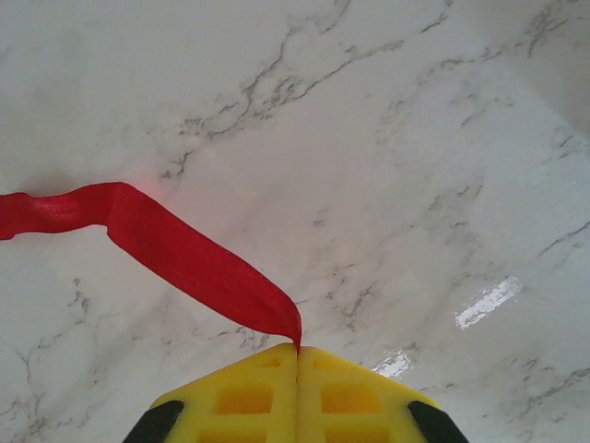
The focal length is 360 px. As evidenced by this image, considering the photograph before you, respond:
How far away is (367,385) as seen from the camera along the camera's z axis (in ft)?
0.232

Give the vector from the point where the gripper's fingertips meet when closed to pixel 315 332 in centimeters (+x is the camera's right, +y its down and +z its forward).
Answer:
(0.8, 0.9, 5.8)

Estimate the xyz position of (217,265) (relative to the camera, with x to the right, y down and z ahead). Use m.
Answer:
(-0.031, 0.016, 0.146)

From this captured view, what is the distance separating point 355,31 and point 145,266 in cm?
12.2

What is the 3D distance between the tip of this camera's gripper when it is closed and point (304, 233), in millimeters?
58

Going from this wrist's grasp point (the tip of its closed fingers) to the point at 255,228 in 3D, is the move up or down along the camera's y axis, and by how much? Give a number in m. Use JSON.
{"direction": "up", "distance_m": 0.034}

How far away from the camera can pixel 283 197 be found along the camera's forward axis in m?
0.139

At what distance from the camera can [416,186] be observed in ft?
0.432

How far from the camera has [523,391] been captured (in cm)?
14.6

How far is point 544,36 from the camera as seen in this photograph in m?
0.115

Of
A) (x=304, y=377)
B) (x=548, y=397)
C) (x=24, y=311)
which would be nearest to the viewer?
(x=304, y=377)

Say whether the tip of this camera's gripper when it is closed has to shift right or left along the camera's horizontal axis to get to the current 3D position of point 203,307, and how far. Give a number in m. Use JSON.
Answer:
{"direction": "left", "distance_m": 0.040}

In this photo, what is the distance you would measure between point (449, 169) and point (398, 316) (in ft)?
0.197

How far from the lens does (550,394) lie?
145 millimetres

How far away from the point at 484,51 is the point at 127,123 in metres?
0.130

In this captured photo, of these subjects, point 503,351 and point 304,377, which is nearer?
point 304,377

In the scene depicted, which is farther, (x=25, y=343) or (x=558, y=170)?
(x=25, y=343)

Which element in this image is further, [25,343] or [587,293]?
[25,343]

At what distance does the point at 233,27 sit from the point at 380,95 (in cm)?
5.7

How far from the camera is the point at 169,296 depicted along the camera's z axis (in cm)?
15.6

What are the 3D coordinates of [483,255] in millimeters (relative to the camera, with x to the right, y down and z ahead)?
(70, 11, 135)

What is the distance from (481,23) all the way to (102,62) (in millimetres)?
134

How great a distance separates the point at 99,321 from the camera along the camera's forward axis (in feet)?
0.536

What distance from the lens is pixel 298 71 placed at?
0.127m

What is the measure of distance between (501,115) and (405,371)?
105 millimetres

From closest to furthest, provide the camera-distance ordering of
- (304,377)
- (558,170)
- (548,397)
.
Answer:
(304,377), (558,170), (548,397)

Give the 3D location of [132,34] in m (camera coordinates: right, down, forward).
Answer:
(-0.059, -0.069, 0.131)
